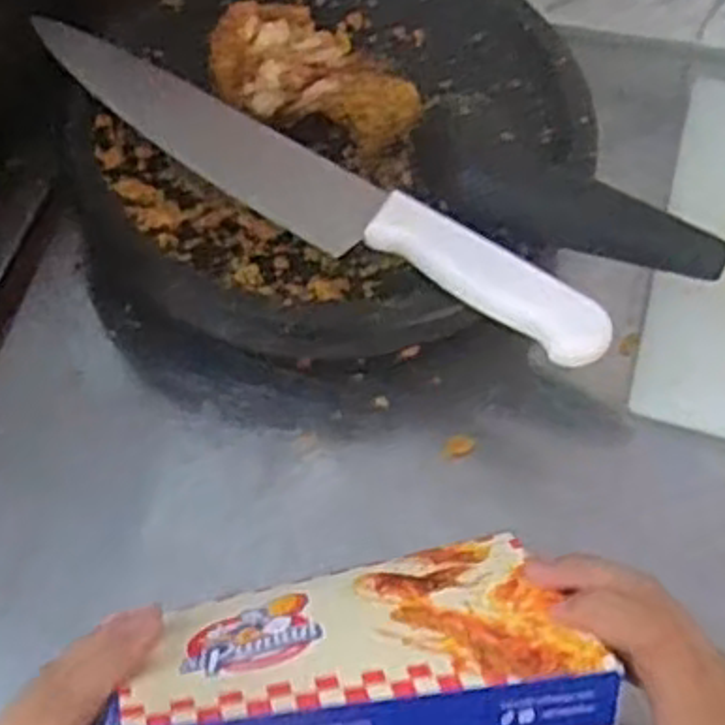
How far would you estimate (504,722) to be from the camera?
384mm

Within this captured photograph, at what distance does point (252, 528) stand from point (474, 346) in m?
0.16

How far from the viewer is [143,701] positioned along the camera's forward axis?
367mm

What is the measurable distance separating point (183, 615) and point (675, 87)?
48.8 centimetres

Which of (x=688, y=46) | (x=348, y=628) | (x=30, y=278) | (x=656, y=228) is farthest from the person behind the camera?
(x=688, y=46)

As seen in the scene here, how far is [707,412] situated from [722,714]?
211mm

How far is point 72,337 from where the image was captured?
57.8 centimetres

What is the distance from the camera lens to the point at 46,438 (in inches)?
21.73

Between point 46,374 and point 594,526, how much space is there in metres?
0.29

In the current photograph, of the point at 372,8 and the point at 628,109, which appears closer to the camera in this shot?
the point at 372,8

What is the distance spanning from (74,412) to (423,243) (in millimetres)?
199

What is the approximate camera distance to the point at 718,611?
52.0 centimetres

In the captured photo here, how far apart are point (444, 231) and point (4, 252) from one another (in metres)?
0.25

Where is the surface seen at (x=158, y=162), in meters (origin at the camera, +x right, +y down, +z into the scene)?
(-0.111, -0.108, 0.591)

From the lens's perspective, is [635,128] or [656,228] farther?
[635,128]

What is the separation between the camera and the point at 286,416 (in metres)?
0.57

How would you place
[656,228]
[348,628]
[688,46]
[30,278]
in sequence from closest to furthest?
[348,628] < [656,228] < [30,278] < [688,46]

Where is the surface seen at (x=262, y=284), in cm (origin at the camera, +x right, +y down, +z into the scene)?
(-5.0, -3.9, 54.7)

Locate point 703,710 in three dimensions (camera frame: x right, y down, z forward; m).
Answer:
(0.123, 0.126, 0.399)

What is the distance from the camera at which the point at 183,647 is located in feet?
1.34

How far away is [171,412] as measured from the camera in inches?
22.17

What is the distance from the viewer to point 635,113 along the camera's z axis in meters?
0.73

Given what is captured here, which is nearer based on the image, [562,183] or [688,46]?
[562,183]
